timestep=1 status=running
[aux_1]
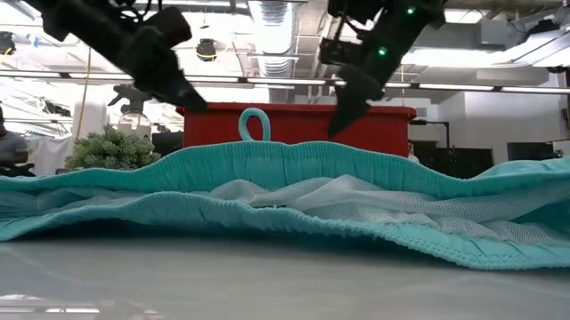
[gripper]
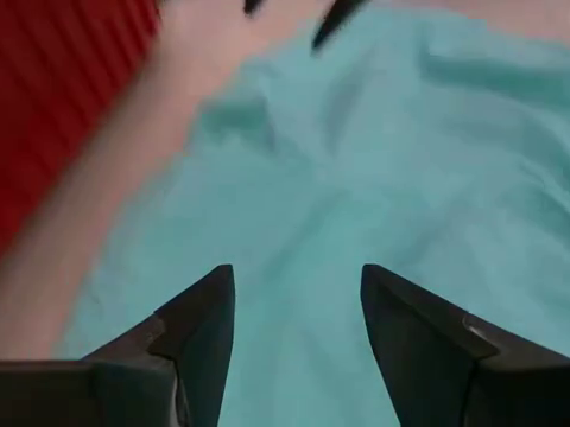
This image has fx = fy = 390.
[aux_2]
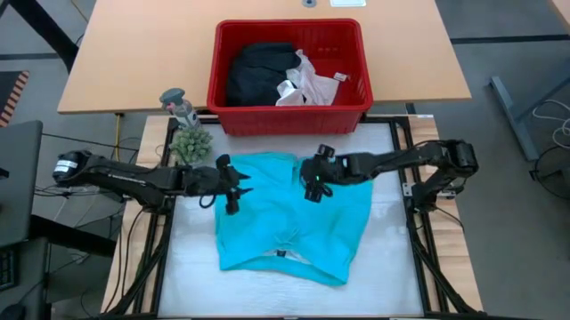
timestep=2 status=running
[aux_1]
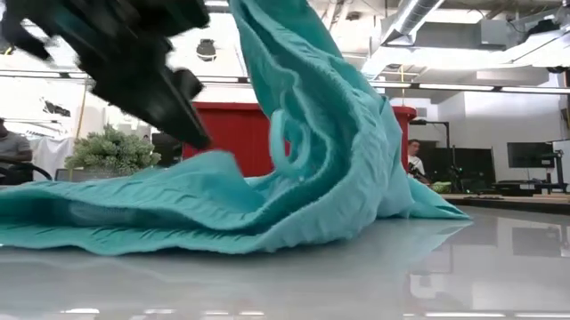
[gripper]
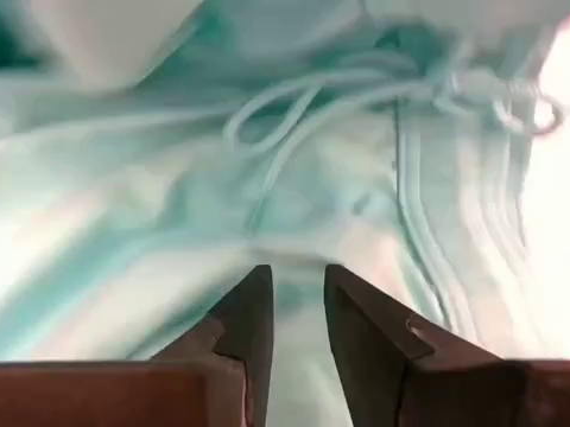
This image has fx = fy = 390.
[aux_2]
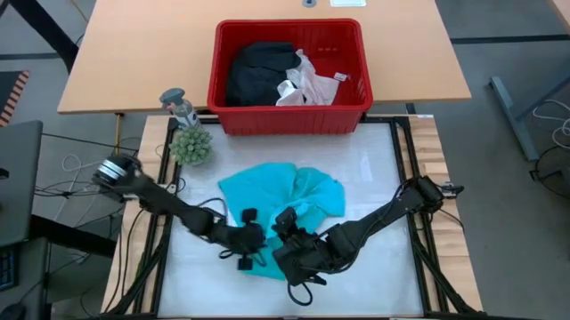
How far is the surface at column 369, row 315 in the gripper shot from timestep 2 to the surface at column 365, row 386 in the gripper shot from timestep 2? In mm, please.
15

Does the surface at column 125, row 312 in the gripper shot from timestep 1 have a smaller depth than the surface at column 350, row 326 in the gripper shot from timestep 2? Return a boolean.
false

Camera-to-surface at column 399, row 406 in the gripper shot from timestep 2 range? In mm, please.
61

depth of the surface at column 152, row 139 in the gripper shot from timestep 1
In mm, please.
392

